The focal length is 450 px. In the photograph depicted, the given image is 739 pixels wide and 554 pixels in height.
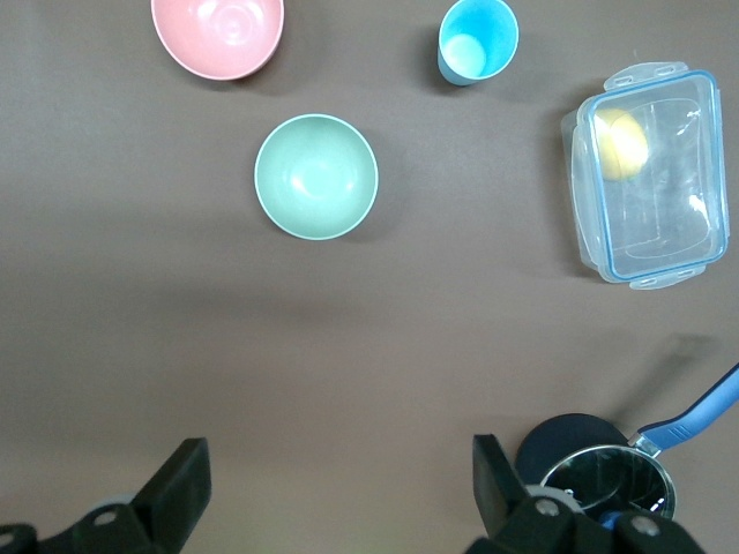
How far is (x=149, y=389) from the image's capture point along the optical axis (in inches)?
23.57

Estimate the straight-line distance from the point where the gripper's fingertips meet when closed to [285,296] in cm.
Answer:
42.2

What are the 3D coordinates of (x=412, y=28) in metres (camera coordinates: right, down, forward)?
(0.046, -0.286, 0.507)

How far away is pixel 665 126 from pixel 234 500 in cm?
72.0

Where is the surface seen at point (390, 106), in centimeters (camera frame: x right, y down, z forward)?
(2.2, -20.3, 52.6)

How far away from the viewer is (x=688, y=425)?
51.0cm

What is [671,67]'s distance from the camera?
1.503 ft

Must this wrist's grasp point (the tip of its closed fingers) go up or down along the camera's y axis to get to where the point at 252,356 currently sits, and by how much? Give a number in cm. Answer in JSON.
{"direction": "down", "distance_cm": 4.2}

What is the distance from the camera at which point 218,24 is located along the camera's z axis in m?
0.497

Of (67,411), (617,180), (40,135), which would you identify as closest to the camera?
(617,180)

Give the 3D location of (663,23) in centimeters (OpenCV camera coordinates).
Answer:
(33.0, -29.0, 50.3)

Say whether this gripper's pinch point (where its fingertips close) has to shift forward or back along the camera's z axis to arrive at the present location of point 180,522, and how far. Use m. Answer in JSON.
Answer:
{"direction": "back", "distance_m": 0.038}

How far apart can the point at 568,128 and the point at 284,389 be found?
0.478 metres

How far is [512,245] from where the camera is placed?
55.6cm

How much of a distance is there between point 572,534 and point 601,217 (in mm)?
440

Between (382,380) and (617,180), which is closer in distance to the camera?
(617,180)

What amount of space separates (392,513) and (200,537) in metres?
0.282

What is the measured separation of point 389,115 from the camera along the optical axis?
1.732ft

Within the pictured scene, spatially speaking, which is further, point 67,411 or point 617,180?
point 67,411

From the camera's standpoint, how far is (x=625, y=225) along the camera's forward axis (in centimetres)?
50.9

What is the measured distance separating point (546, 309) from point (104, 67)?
2.005 feet

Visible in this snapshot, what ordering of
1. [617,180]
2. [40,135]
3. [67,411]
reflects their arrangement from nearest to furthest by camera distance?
[617,180] → [40,135] → [67,411]

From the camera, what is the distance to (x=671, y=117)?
0.475 metres

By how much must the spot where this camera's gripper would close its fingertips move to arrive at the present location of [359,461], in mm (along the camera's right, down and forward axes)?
(-7, 194, 455)

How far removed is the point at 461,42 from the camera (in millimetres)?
500

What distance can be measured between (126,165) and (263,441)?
1.307ft

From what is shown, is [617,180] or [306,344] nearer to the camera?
[617,180]
